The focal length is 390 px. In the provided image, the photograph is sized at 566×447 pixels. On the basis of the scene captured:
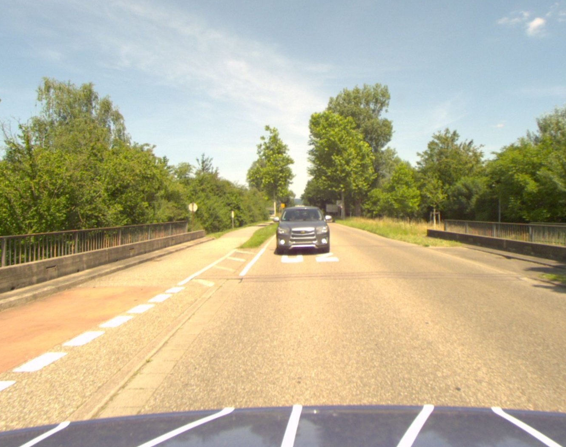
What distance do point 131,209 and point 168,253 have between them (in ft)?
20.9

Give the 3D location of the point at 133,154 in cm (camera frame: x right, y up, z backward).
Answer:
(-900, 421, -2381)

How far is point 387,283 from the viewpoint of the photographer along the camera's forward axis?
26.9 feet

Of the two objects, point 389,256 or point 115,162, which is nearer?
point 389,256

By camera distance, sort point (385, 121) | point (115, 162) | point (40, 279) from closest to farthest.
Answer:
point (40, 279), point (115, 162), point (385, 121)

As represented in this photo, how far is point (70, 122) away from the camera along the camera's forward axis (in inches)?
1360

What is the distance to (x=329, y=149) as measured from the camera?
49.8 meters

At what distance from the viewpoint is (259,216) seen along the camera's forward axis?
2531 inches

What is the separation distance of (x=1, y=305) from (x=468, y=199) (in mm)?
47008

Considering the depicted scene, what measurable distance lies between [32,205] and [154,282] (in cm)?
1095

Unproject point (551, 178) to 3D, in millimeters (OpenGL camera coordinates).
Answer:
(17036, 2838, -23810)

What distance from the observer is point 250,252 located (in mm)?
14647

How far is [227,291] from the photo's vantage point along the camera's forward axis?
7954mm

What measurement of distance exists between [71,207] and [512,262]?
18.6 metres

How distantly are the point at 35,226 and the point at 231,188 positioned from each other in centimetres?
2725

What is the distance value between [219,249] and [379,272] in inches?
337

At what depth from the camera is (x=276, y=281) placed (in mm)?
8783

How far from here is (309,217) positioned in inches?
593

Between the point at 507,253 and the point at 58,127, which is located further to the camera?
the point at 58,127

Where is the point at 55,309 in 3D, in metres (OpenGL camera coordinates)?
(-3.89, -1.46, -6.86)

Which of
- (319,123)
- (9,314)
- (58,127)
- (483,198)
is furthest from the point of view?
(319,123)

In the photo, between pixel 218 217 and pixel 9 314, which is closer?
pixel 9 314

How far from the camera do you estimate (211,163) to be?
4540cm
